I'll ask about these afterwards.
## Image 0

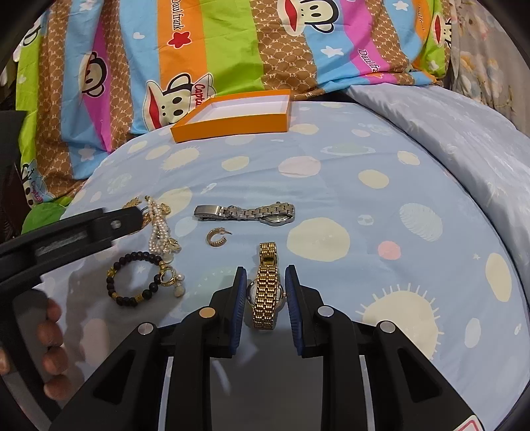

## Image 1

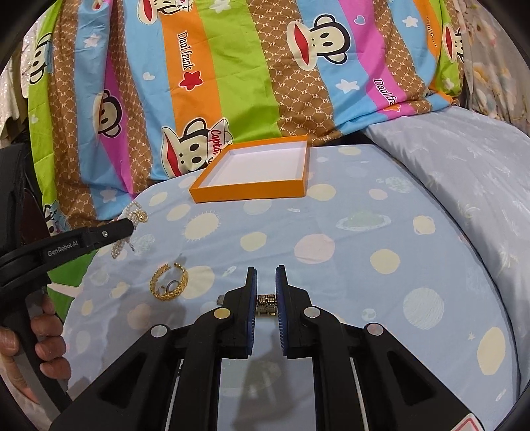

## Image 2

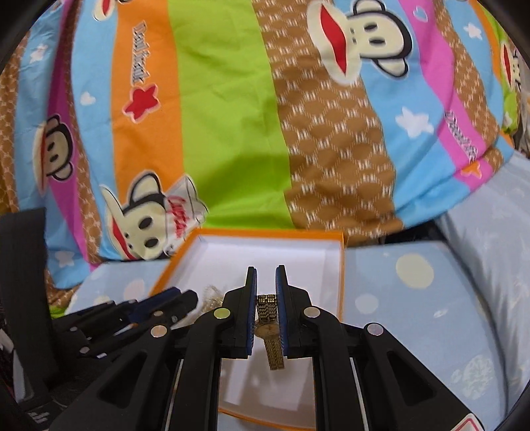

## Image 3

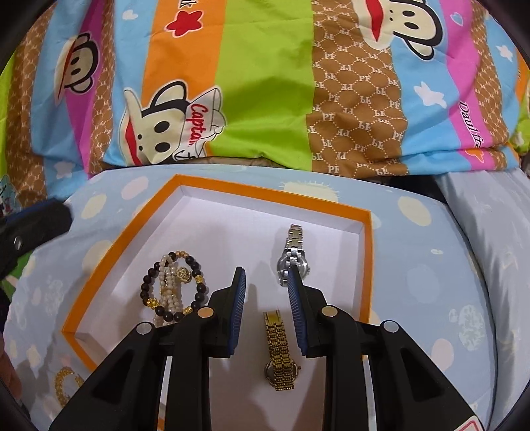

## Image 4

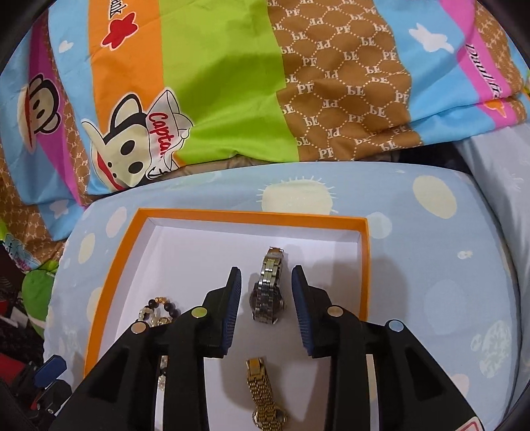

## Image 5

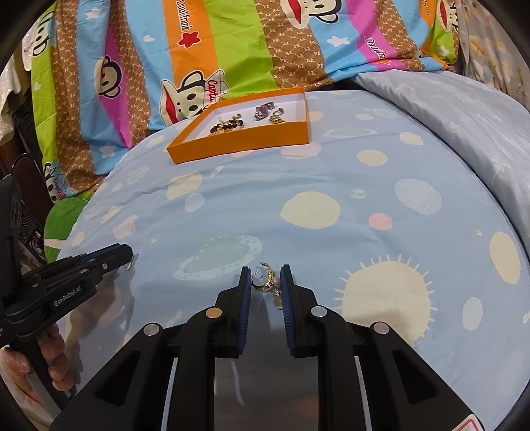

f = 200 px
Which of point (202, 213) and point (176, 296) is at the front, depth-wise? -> point (176, 296)
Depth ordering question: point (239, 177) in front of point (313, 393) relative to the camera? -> no
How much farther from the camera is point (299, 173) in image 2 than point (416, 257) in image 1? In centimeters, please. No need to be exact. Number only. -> 8
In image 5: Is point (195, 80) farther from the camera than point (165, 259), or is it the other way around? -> point (195, 80)
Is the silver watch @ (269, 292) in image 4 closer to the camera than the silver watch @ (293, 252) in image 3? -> yes
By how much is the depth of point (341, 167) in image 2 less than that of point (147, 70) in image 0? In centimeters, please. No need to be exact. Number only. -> 12
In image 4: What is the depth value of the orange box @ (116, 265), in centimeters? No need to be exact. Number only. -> 16
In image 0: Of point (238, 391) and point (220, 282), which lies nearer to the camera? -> point (238, 391)
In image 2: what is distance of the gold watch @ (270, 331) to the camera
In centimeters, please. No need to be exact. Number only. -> 10
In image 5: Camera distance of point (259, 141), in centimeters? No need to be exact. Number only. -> 25
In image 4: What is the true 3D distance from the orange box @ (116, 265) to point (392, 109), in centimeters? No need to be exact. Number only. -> 31
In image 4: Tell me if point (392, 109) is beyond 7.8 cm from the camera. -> yes
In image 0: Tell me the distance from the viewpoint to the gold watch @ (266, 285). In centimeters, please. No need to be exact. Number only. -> 11
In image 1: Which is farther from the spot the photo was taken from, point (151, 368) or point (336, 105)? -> point (336, 105)
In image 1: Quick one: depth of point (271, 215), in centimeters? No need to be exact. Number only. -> 30
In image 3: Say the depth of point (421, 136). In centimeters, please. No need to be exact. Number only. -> 22
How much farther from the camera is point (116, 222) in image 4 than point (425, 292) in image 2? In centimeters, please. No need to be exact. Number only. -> 7
